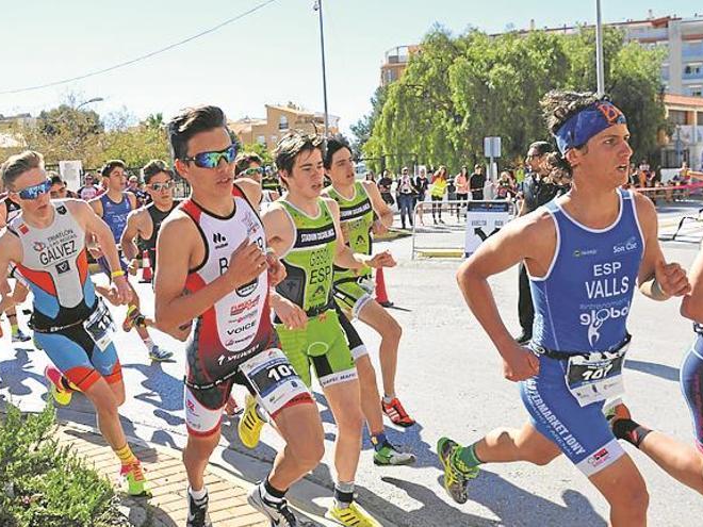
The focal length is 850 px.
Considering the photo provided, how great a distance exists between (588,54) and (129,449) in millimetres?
40327

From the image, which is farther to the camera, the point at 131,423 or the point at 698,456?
the point at 131,423

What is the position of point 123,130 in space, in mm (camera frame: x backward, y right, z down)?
(-53579, -14443, -8416)

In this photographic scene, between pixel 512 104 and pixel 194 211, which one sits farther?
pixel 512 104

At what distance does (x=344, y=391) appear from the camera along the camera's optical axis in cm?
472

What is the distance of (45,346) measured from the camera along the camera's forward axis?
5484 millimetres

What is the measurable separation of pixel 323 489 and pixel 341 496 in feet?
2.29

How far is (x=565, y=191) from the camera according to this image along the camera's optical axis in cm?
722

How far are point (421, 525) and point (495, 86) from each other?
38311 mm

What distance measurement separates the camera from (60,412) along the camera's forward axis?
7.14 metres

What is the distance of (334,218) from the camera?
5.33 metres

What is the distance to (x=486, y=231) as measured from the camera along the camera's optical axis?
15.8 metres

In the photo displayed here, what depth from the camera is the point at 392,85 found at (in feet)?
148

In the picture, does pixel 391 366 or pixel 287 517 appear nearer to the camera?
pixel 287 517

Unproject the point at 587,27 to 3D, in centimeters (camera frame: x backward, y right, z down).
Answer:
(-4500, 1258, -1261)

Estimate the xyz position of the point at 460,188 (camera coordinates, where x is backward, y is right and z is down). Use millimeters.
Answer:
(-30409, 3928, -2683)

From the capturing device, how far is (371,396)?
553 centimetres

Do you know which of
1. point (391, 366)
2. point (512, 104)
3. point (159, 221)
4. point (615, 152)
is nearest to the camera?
point (615, 152)

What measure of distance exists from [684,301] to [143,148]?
48702 mm

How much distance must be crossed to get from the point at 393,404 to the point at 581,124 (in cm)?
326

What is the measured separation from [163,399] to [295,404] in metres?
3.94

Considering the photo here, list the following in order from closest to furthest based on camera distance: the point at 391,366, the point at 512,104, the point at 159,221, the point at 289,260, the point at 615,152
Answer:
the point at 615,152 < the point at 289,260 < the point at 391,366 < the point at 159,221 < the point at 512,104

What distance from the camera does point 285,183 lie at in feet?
17.2
